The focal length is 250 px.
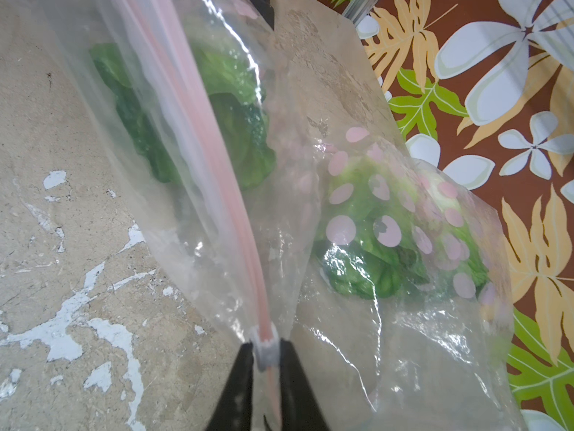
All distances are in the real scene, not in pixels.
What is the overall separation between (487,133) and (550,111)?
0.078 meters

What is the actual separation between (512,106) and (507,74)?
0.173 feet

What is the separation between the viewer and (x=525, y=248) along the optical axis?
451 millimetres

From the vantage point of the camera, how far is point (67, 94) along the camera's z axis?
20.3cm

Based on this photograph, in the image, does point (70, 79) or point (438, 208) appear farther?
point (438, 208)

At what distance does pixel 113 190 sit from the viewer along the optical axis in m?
0.198

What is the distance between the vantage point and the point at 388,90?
2.066 feet

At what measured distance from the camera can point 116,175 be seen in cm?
20.4

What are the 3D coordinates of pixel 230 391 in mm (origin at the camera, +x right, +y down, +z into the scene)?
(-16, 46, 69)

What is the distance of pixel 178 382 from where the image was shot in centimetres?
17.8

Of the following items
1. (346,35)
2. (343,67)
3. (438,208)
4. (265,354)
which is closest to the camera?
(265,354)

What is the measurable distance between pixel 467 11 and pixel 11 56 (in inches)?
27.34

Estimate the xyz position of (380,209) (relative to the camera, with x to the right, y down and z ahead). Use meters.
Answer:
(0.081, -0.005, 0.228)

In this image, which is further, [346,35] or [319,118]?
[346,35]

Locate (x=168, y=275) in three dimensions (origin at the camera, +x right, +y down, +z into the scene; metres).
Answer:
(-0.100, 0.047, 0.200)

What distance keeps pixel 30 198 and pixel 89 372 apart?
12.4 cm

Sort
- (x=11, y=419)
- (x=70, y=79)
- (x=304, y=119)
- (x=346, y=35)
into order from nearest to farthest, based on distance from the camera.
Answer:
(x=11, y=419) → (x=70, y=79) → (x=304, y=119) → (x=346, y=35)

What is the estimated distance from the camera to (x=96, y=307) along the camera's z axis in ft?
0.543

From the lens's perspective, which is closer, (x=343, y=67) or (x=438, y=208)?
(x=438, y=208)

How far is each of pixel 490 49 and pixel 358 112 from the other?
0.247 m

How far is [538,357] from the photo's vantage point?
441 mm

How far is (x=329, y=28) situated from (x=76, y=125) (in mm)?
550

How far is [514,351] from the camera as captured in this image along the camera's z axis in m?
0.463
